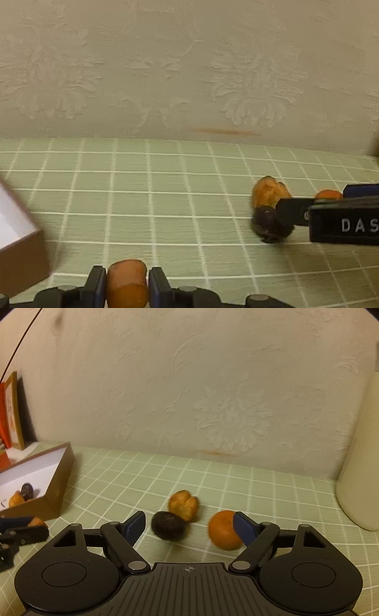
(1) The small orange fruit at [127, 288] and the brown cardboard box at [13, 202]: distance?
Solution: 13.7 centimetres
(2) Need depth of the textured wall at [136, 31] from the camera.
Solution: 36.6 centimetres
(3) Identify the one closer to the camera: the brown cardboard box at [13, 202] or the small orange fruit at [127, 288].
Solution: The small orange fruit
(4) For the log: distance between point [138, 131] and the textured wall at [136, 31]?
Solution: 13.2 centimetres
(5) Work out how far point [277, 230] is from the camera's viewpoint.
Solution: 26.2 centimetres
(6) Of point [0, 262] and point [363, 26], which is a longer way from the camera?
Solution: Point [363, 26]
